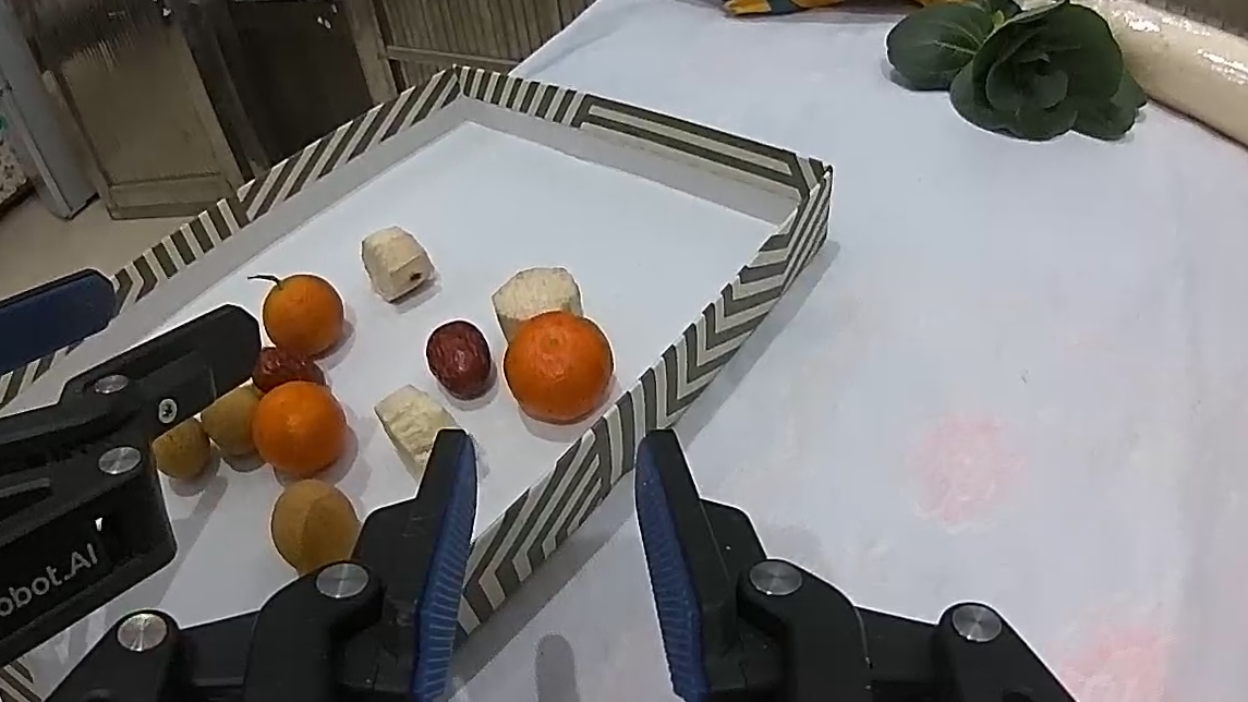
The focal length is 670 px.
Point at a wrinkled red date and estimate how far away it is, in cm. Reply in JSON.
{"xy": [457, 352], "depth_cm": 22.2}
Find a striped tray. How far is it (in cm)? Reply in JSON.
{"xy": [535, 524], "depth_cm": 16.2}
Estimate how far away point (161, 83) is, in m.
1.739
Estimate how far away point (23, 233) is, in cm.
232.7
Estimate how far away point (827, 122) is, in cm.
33.0
